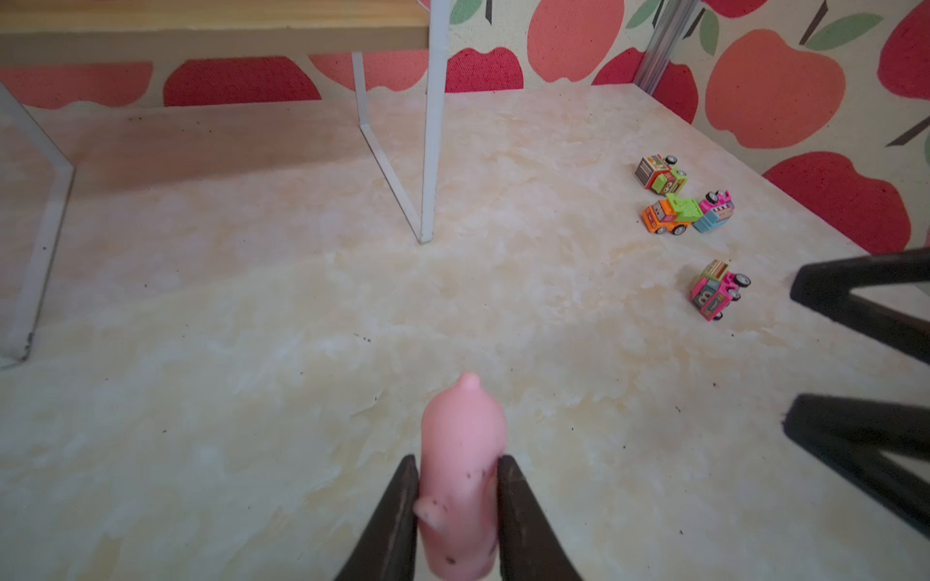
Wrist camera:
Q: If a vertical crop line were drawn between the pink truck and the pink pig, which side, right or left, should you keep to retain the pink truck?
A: right
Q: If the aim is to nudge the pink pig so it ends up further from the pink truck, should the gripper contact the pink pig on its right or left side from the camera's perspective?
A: right
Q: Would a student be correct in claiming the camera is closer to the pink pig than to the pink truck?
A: yes
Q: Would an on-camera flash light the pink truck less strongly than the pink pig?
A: yes
